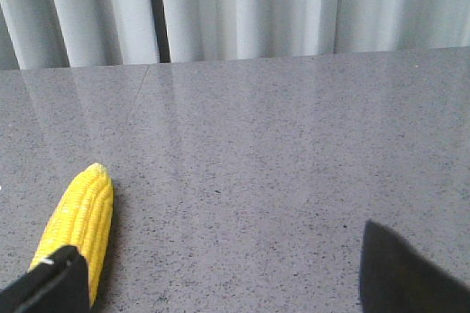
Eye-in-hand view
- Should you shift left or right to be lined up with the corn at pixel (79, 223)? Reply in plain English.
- Pretty sure it's left.
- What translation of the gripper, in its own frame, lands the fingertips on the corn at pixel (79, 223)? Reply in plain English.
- The gripper should go 4.4 inches to the left, 4.0 inches down and 8.1 inches forward.
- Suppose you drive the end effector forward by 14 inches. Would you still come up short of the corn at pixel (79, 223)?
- No.
